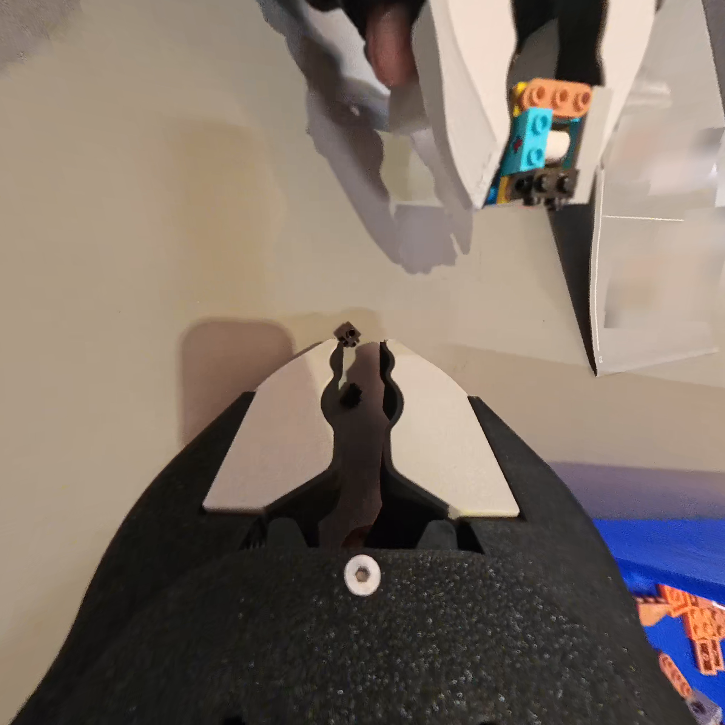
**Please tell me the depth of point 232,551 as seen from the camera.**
roughly 56 millimetres

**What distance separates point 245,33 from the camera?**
roughly 174 millimetres

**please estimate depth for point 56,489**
roughly 114 millimetres

